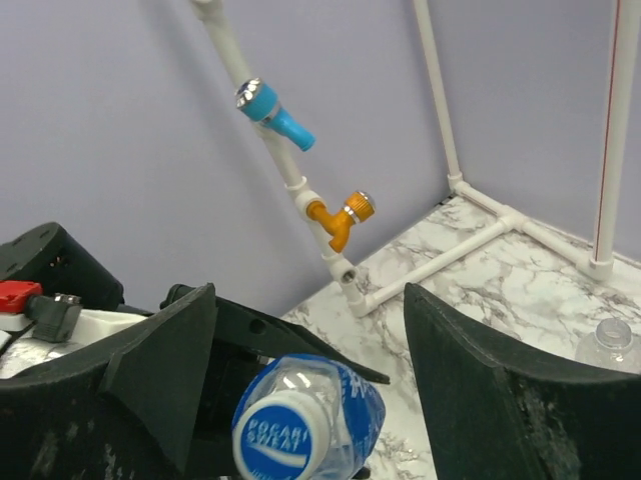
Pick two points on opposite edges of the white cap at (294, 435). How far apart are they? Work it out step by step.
True size ≈ 3.2 cm
Opposite edges: (232, 435), (330, 435)
Apparent size = 330 - 232 = 98 px
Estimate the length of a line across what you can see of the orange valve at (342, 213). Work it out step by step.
True size ≈ 7.2 cm
Opposite edges: (324, 228), (368, 195)
Apparent size = sqrt((368 - 324)^2 + (228 - 195)^2) = 55 px
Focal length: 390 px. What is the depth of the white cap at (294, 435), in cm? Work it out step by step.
Depth = focal length * true size / apparent size = 390 * 3.2 / 98 = 12.7 cm
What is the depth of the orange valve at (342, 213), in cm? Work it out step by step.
Depth = focal length * true size / apparent size = 390 * 7.2 / 55 = 51.1 cm
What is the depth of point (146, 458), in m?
0.093
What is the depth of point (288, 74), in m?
0.667
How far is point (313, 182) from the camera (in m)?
0.781
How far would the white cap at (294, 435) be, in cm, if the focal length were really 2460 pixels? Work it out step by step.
Depth = focal length * true size / apparent size = 2460 * 3.2 / 98 = 80.3 cm
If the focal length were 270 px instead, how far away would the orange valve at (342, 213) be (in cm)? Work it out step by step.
Depth = focal length * true size / apparent size = 270 * 7.2 / 55 = 35.3 cm
